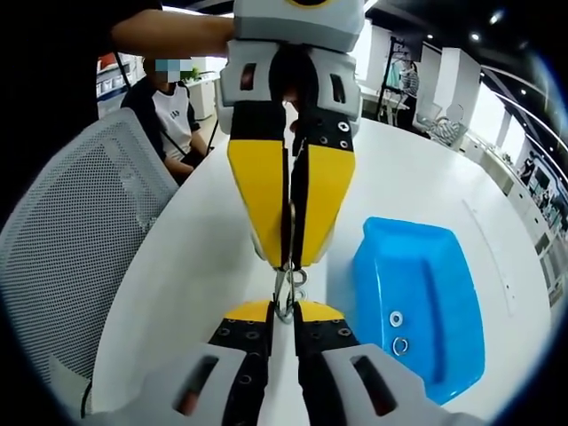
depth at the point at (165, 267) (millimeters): 162
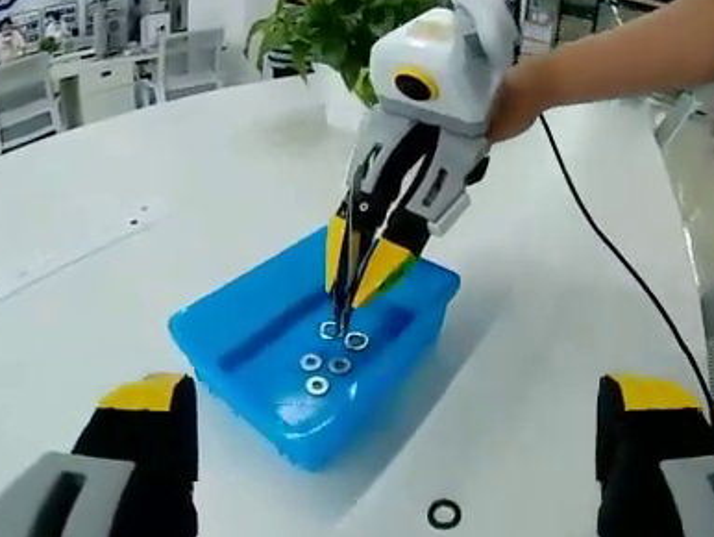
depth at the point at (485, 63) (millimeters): 189
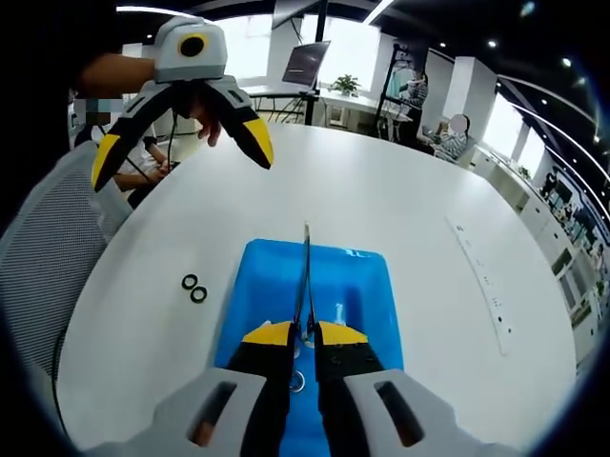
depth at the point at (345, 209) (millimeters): 307
